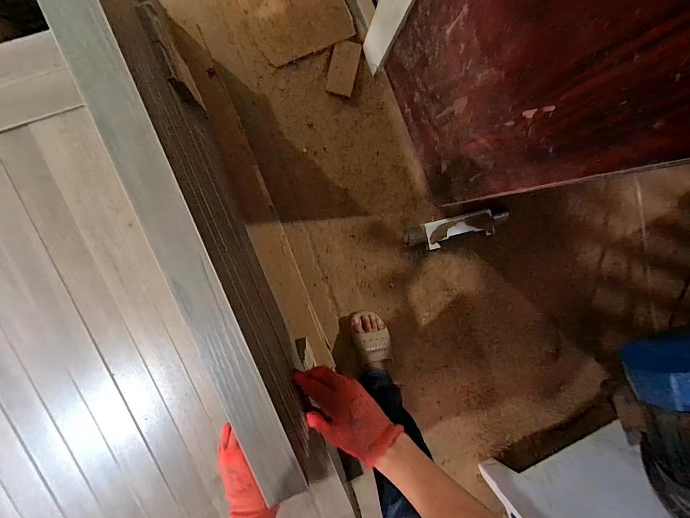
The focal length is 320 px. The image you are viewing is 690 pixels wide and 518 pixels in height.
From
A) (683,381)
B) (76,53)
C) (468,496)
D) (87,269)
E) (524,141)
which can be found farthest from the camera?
(683,381)

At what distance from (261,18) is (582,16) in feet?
2.48

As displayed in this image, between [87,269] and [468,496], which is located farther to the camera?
[87,269]

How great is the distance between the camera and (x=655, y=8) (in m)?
0.30

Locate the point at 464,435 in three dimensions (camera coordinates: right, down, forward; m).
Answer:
(0.386, 0.571, 1.039)

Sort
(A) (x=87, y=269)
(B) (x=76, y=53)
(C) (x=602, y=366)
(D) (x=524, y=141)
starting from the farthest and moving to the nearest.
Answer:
1. (C) (x=602, y=366)
2. (D) (x=524, y=141)
3. (A) (x=87, y=269)
4. (B) (x=76, y=53)

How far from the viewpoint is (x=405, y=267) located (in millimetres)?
959

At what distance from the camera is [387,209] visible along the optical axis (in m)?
0.93

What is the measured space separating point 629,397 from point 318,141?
39.90 inches

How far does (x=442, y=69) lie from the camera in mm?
614

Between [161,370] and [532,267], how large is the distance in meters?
0.99

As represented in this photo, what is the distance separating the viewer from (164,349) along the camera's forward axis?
0.45 meters

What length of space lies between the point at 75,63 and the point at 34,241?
26.7cm

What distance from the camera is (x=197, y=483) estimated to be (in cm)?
47.7

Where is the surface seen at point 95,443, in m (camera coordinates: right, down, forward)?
(-0.351, 0.260, 0.450)

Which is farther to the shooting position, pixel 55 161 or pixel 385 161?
pixel 385 161

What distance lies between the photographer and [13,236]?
0.41m

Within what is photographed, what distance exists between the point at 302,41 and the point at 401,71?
28.8cm

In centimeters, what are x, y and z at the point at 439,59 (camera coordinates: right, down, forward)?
(18.1, -38.1, 60.7)

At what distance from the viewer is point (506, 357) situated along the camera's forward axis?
40.17 inches

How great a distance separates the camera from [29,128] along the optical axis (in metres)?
0.40

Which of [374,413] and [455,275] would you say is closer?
[374,413]

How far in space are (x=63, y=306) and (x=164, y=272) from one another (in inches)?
9.76
